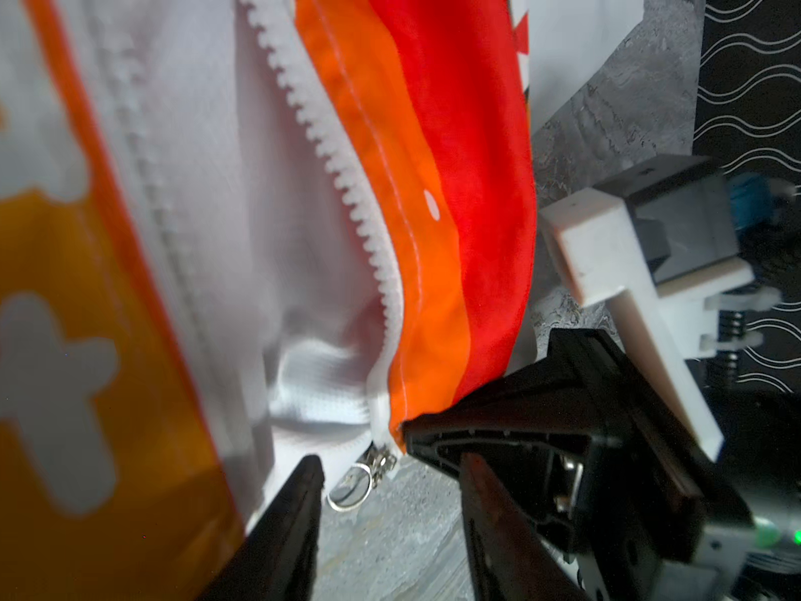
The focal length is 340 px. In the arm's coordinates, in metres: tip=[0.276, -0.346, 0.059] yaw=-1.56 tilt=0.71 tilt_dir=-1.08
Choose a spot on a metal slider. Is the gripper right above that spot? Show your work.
Metal slider: at (380, 464)
Going straight down, the gripper lands at: (329, 418)
Error right in the image ≈ 0.033 m
Error up in the image ≈ -0.040 m
Image right, in the arm's axes = (cos(yaw), sin(yaw)) = (cos(-1.56), sin(-1.56)) = (0.011, -1.000)
Image up, in the arm's axes = (-sin(yaw), cos(yaw)) = (1.000, 0.011)
Move = error right × image right + error up × image up = 0.033 × (0.011, -1.000) + (-0.040) × (1.000, 0.011) = (-0.040, -0.033) m
New position = tip + move = (0.276, -0.346) + (-0.040, -0.033) = (0.236, -0.379) m
Distance to move = √((-0.040)² + (-0.033)²) = 0.052 m
Lined up (within 0.02 m)? 0.052 ≥ 0.02, so no
